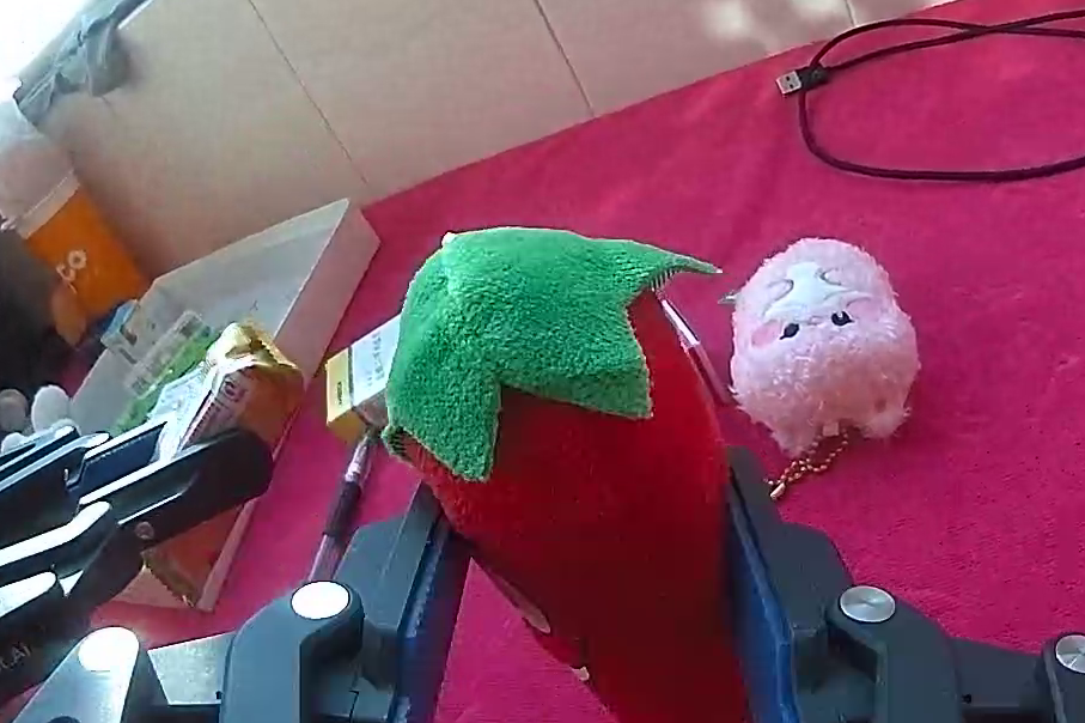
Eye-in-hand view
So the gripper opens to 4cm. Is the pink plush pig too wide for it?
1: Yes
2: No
1
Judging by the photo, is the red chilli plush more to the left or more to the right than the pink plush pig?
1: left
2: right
1
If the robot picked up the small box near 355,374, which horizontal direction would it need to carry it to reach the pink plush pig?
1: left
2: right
2
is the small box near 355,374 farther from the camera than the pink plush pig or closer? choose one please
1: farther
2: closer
1
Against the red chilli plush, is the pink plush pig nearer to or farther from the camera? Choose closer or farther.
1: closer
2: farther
2
